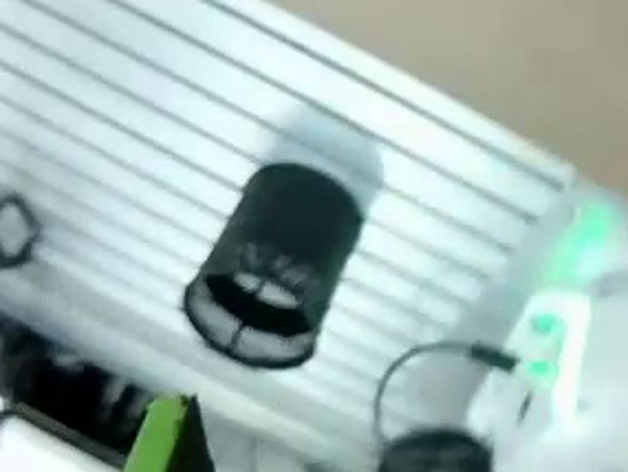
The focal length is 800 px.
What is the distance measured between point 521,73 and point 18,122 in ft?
1.342

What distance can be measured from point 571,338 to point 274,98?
0.738 ft

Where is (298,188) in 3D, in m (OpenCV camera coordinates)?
(-0.009, -0.028, 0.483)

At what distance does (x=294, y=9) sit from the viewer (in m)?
0.257

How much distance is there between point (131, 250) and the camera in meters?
0.597

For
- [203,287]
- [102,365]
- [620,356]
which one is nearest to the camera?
[620,356]

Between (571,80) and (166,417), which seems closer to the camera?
(166,417)

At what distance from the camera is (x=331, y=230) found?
0.480 metres

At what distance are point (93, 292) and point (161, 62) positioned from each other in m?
0.248

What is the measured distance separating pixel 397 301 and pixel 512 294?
0.279ft

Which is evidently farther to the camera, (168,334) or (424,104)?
(168,334)

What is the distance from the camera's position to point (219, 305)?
475 millimetres

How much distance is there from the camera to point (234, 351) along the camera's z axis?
0.478m

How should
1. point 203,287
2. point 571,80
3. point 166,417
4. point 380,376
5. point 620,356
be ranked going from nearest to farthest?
1. point 166,417
2. point 571,80
3. point 620,356
4. point 203,287
5. point 380,376

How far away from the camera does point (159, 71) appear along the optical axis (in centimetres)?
47.7

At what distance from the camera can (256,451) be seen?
0.727 metres

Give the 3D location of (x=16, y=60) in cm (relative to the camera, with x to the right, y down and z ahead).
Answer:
(-20.2, -11.5, 50.6)

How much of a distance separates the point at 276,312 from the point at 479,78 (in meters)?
0.256

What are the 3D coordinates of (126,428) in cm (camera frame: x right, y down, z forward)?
(-17.4, 17.7, 71.3)

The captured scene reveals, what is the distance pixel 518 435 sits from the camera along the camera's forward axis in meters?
0.484

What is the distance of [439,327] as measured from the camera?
0.545 m

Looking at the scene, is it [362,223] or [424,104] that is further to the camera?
[362,223]

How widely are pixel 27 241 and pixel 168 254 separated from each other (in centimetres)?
12.2
